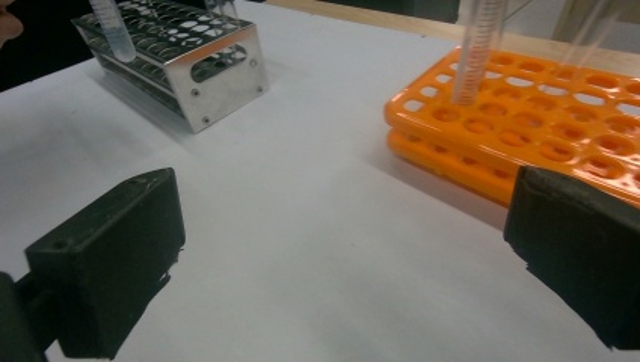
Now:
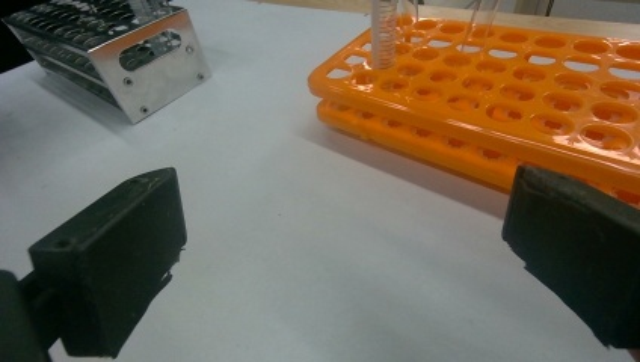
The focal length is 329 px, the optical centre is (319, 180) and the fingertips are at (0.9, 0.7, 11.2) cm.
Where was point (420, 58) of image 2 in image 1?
[497, 94]
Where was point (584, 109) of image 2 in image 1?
out of view
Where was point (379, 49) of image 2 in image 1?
[463, 83]
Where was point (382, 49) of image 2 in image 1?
[465, 84]
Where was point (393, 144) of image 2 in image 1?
[467, 181]
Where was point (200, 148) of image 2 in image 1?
[263, 165]
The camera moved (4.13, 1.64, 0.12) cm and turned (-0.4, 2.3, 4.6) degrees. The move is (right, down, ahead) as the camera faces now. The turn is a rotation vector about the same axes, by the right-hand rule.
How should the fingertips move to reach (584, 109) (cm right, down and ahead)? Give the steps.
Match in image 1: out of view, so can't triangulate
Depth by eye ≈ 17.0 cm
Right of the camera ≈ 13.9 cm
Down from the camera ≈ -3.7 cm
Offset = (right, down, depth) - fingertips = (13.9, -3.7, 17.0) - (0.9, 0.7, 11.2) = (13.0, -4.4, 5.8) cm
Would the fingertips close on that exact spot? no
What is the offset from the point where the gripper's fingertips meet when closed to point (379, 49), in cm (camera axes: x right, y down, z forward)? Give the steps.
Match in image 1: (463, 83)
Lens distortion: small
Without the rotation = (463, 83) rotated by (0.4, -2.3, -4.6) degrees = (440, 72)
Shift in x = 440 - 379 = 61 px
Pixels from centre = 440 - 319 = 121 px
Depth = (focal length * move right - pixels from centre * move ahead) / shift = (329 * 4.13 - 121 * 0.12) / 61 = (1358.77 - 14.52) / 61 = 1344.25 / 61 = 22.0 cm
Right of the camera = (x - centre x) * depth / focal length = (379 - 319) * 22.0 / 329 = 4.0 cm
Down from the camera = (y - centre y) * depth / focal length = (49 - 180) * 22.0 / 329 = -8.8 cm
Offset = (right, down, depth) - fingertips = (4.0, -8.8, 22.0) - (0.9, 0.7, 11.2) = (3.1, -9.5, 10.8) cm
Would the fingertips close on that exact spot? no
